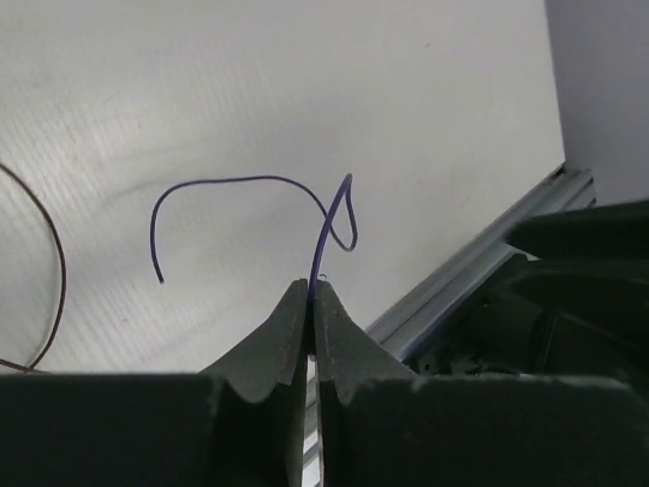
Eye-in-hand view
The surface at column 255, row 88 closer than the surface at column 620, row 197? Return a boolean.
True
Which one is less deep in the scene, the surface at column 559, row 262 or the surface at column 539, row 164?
The surface at column 559, row 262.
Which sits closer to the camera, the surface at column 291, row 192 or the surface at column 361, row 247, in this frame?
The surface at column 291, row 192.
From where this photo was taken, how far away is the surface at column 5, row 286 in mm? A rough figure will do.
211 mm.
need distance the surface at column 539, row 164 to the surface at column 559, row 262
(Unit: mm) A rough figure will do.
420 mm.
